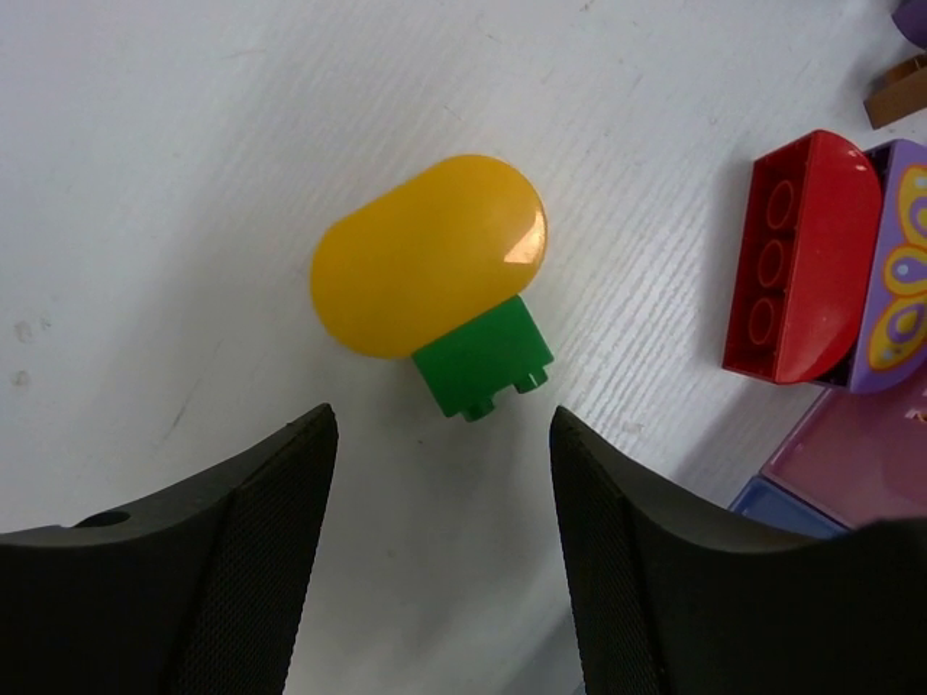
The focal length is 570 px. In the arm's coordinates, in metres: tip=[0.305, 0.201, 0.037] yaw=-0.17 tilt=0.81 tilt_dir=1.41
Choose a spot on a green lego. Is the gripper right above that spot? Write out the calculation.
Green lego: pixel (497, 351)
Going straight down, the gripper lands at: (439, 419)
Error right in the image ≈ 0.014 m
Error up in the image ≈ 0.019 m
Image right, in the arm's axes = (cos(yaw), sin(yaw)) = (cos(-0.17), sin(-0.17)) = (0.986, -0.169)
Image up, in the arm's axes = (-sin(yaw), cos(yaw)) = (0.169, 0.986)
Move = error right × image right + error up × image up = 0.014 × (0.986, -0.169) + 0.019 × (0.169, 0.986) = (0.017, 0.016) m
Goal = tip + move = (0.305, 0.201) + (0.017, 0.016) = (0.322, 0.217) m
Length of the move = √(0.017² + 0.016²) = 0.023 m
Lined up (within 0.02 m)? 0.023 ≥ 0.02, so no
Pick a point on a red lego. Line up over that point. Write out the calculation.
Red lego: pixel (816, 191)
Going straight down, the gripper lands at: (439, 419)
Error right in the image ≈ 0.092 m
Error up in the image ≈ 0.058 m
Image right, in the arm's axes = (cos(yaw), sin(yaw)) = (cos(-0.17), sin(-0.17)) = (0.986, -0.169)
Image up, in the arm's axes = (-sin(yaw), cos(yaw)) = (0.169, 0.986)
Move = error right × image right + error up × image up = 0.092 × (0.986, -0.169) + 0.058 × (0.169, 0.986) = (0.101, 0.042) m
Goal = tip + move = (0.305, 0.201) + (0.101, 0.042) = (0.406, 0.243) m
Length of the move = √(0.101² + 0.042²) = 0.109 m
Lined up already (within 0.02 m)? 0.109 ≥ 0.02, so no
